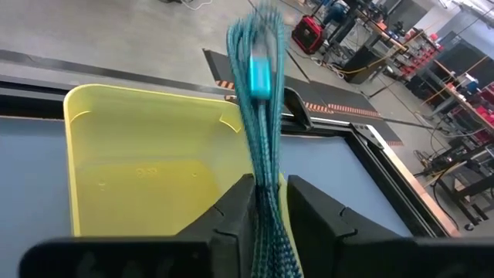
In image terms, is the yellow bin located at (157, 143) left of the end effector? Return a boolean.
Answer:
True
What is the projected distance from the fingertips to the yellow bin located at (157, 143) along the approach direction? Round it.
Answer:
About 10 cm.
